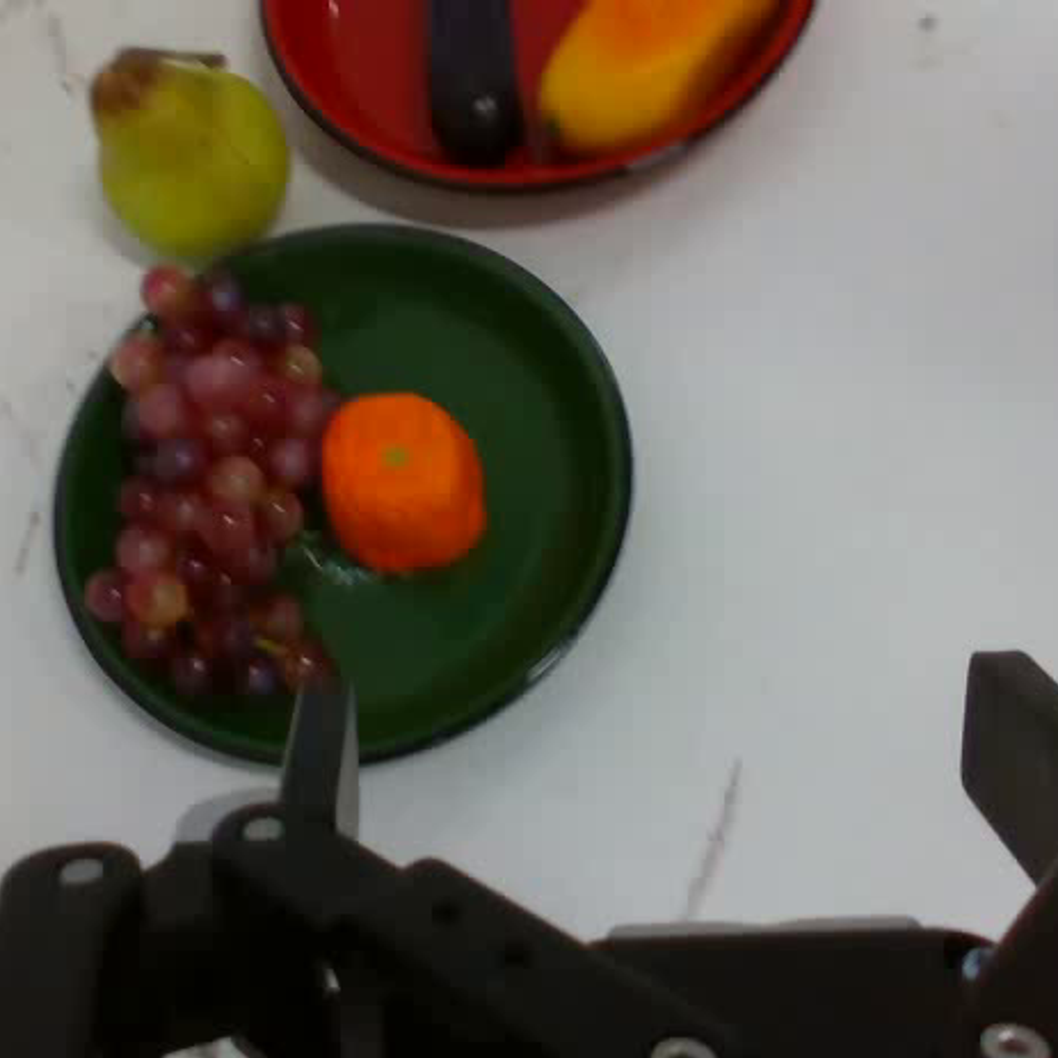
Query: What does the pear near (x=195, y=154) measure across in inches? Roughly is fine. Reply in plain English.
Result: About 3 inches across.
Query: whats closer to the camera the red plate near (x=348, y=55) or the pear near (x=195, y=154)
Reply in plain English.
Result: Closer: the pear
